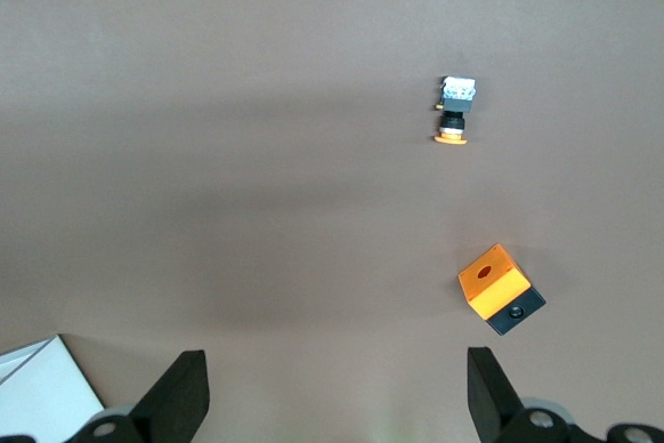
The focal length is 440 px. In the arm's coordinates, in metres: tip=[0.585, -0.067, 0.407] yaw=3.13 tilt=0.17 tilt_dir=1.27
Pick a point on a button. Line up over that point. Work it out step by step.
Button: at (454, 113)
Where the gripper would land: (370, 153)
Gap right in the image: about 0.100 m
Gap up in the image: about 0.050 m
Image right, in the arm's axes = (cos(yaw), sin(yaw)) = (cos(3.13), sin(3.13)) = (-1.000, 0.012)
Image up, in the arm's axes = (-sin(yaw), cos(yaw)) = (-0.012, -1.000)
Move = gap right * image right + gap up * image up = 0.100 * (-1.000, 0.012) + 0.050 * (-0.012, -1.000) = (-0.101, -0.049) m
New position = tip + move = (0.585, -0.067) + (-0.101, -0.049) = (0.484, -0.116) m
Distance to move = sqrt((-0.101)^2 + (-0.049)^2) = 0.112 m
Lined up to begin with (within 0.02 m)? 0.112 >= 0.02, so no
